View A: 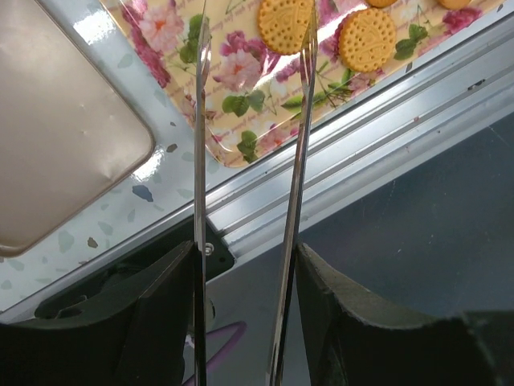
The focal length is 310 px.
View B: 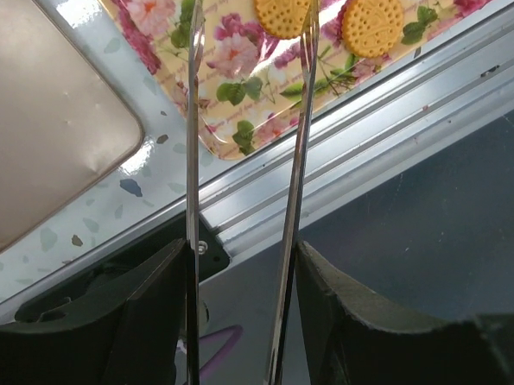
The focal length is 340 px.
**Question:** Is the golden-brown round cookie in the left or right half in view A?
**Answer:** right

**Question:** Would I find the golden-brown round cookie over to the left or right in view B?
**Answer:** right

